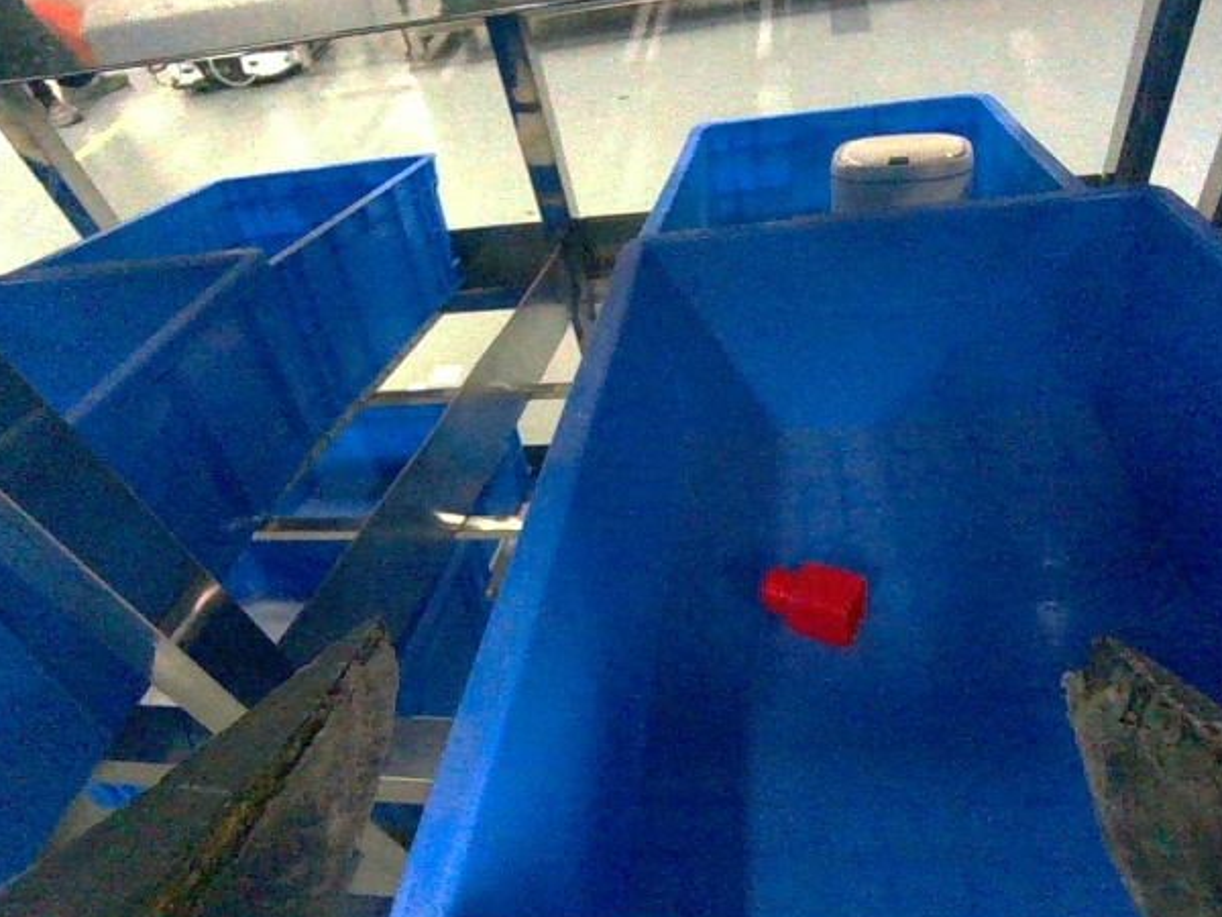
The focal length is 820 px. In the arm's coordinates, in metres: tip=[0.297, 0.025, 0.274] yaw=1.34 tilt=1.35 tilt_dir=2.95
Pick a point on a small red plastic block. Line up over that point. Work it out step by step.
Small red plastic block: at (819, 602)
Spot straight below the gripper: below the image
Offset right in the image ~ 0.028 m
Offset up in the image ~ 0.227 m
Image right, in the arm's axes = (cos(yaw), sin(yaw)) = (cos(1.34), sin(1.34)) = (0.229, 0.973)
Image up, in the arm's axes = (-sin(yaw), cos(yaw)) = (-0.973, 0.229)
Move = offset right * image right + offset up * image up = 0.028 * (0.229, 0.973) + 0.227 * (-0.973, 0.229) = (-0.214, 0.079) m
Target = tip + move = (0.297, 0.025) + (-0.214, 0.079) = (0.083, 0.104) m
Distance to move = sqrt((-0.214)**2 + 0.079**2) = 0.228 m
Lined up before the move (within 0.02 m)? 0.228 >= 0.02, so no
